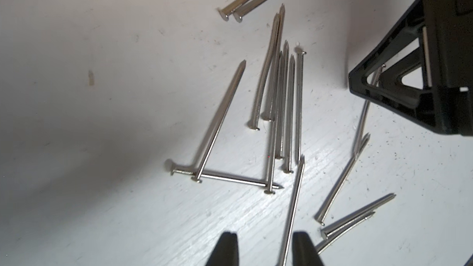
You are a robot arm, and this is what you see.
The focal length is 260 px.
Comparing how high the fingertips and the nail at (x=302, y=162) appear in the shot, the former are lower.
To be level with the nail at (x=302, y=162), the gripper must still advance 8.0 cm.
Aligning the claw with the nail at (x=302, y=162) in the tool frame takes 2.3 cm right and 3.3 cm down.
